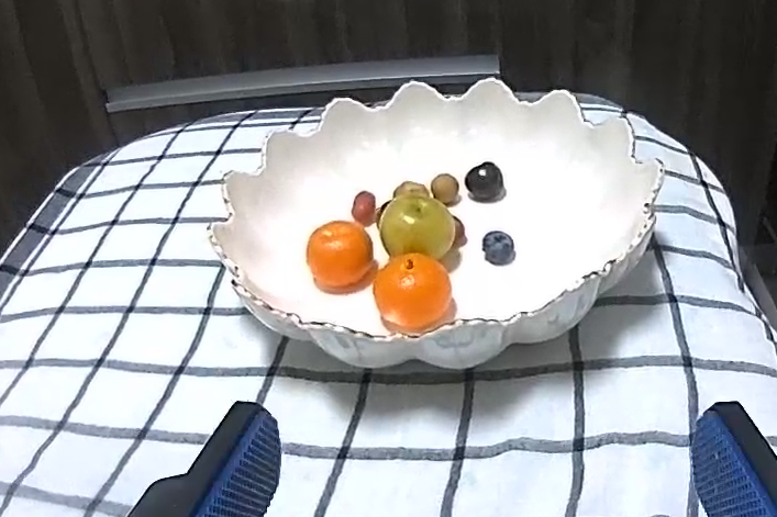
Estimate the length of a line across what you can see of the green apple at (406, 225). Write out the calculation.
True span ≈ 4.8 cm
Endpoints: (379, 224), (455, 228)
Apparent span = sqrt((455 - 379)^2 + (228 - 224)^2) = 76 px
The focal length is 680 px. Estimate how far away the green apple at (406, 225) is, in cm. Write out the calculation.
Distance from the camera = focal length * true span / apparent span = 680 * 4.8 / 76 = 42.9 cm
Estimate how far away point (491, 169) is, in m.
0.500
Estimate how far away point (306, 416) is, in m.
0.352
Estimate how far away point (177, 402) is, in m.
0.360
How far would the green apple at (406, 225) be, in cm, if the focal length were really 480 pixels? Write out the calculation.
Distance from the camera = focal length * true span / apparent span = 480 * 4.8 / 76 = 30.3 cm
